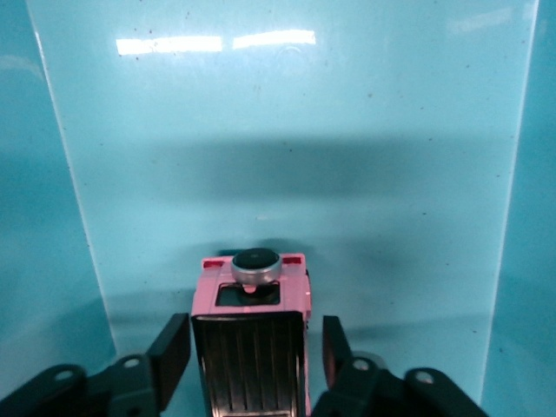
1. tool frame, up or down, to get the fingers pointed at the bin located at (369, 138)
up
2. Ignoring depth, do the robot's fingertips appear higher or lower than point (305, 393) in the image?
higher
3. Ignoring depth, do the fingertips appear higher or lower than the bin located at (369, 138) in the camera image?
lower
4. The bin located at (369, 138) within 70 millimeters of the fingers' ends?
no
